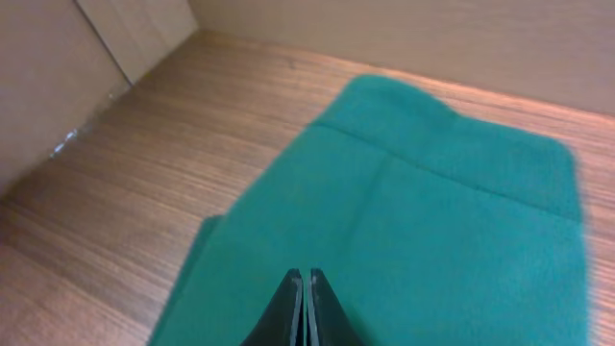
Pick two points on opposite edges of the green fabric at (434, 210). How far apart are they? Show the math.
Real span ~ 16.7 cm
Edges: (230, 210), (580, 210)
Span in the image = 580 - 230 = 350 px
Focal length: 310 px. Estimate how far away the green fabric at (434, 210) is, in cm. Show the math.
Depth = focal length * real span / span in the image = 310 * 16.7 / 350 = 14.8 cm
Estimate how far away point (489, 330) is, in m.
0.124
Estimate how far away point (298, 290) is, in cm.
7.7
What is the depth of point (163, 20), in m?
0.324
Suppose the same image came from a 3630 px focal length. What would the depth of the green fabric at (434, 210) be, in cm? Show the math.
Depth = focal length * real span / span in the image = 3630 * 16.7 / 350 = 173.2 cm
